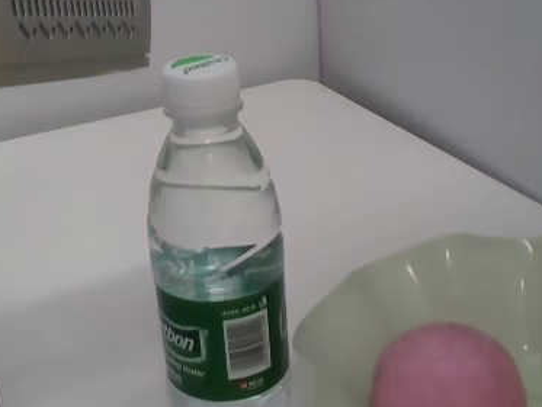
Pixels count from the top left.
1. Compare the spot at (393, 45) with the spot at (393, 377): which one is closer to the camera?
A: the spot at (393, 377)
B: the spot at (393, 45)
A
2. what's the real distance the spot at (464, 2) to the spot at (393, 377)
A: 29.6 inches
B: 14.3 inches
B
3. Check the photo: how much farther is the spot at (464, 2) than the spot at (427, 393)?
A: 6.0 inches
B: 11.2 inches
B
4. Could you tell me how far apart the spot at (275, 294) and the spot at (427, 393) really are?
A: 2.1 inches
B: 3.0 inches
B
